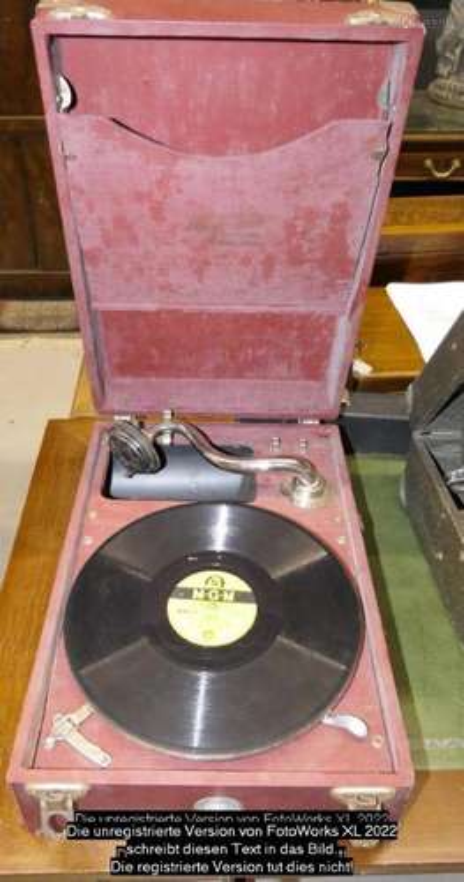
Where along the depth axis is the metal latch seen at (76, 736), counting from the camera? Answer in a sentence. From where the picture was taken, the metal latch seen at (76, 736) is about 77.1cm away.
Where along the depth axis is the case clasp seen at (55, 807), counting from the camera? Answer in a sentence. From where the picture was taken, the case clasp seen at (55, 807) is about 75.8cm away.
Where along the depth axis is the vinyl record seen at (212, 630), counting from the camera? Answer in a sentence. From where the picture was taken, the vinyl record seen at (212, 630) is about 84.3cm away.
Where along the depth axis is the spot at pixel (207, 334), counting from the camera? Answer in a sentence. From where the picture was taken, the spot at pixel (207, 334) is about 104.8cm away.
Where along the depth axis is the yellow record label, counting from the camera? Answer in a sentence. From where the picture was taken, the yellow record label is about 86.3cm away.
Where along the depth axis is the spot at pixel (311, 214), counting from the camera? Answer in a sentence. From where the picture was taken, the spot at pixel (311, 214) is about 91.2cm away.
How far is the metal latch seen at (76, 736) from the vinyl record seen at (212, 630)? Answer in a sentence. The distance separating the metal latch seen at (76, 736) and the vinyl record seen at (212, 630) is roughly 14.5cm.
